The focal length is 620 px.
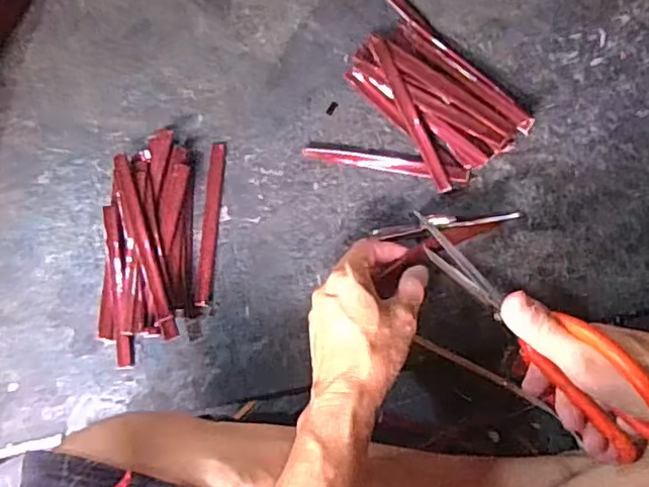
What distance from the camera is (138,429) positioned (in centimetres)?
38.5

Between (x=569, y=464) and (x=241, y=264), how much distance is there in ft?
1.031

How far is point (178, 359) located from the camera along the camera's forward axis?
1.767 feet

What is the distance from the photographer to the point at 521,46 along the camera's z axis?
21.67 inches

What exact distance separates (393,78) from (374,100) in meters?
0.030

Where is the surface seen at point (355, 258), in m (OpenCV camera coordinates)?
(0.022, 0.012, 0.457)

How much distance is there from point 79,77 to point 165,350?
0.863ft

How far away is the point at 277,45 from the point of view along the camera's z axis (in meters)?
0.576

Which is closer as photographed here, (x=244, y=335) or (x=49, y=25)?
(x=244, y=335)

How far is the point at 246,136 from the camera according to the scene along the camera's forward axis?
569 millimetres

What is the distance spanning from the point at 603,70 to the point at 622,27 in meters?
0.037

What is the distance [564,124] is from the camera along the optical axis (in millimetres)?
539

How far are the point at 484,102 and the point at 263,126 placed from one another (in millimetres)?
193

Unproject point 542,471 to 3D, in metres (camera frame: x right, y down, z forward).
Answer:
(0.169, 0.178, 0.470)

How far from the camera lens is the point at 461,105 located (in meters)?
0.534

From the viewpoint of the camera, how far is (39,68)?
590 millimetres

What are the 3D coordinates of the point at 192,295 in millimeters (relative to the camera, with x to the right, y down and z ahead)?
(-116, 47, 542)

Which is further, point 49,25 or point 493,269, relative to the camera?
point 49,25

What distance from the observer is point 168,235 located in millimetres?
538

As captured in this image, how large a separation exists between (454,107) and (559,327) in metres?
0.248

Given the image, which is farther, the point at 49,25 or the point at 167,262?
the point at 49,25
